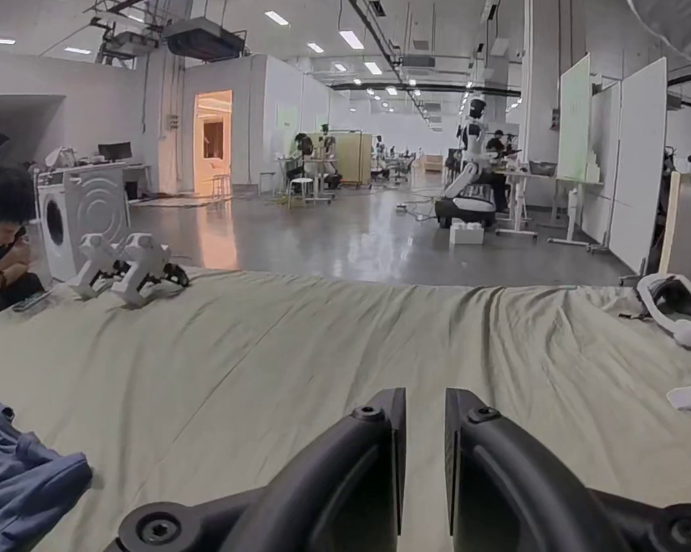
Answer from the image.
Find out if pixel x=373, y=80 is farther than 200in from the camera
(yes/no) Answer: Yes
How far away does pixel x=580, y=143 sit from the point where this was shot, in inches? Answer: Approximately 114.2in
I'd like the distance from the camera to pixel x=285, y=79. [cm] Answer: Approximately 654.1cm
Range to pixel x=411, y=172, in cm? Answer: Approximately 644.6cm
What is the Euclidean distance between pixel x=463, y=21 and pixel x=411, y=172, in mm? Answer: Approximately 3546mm
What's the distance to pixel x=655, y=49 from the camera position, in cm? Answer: Approximately 389.3cm
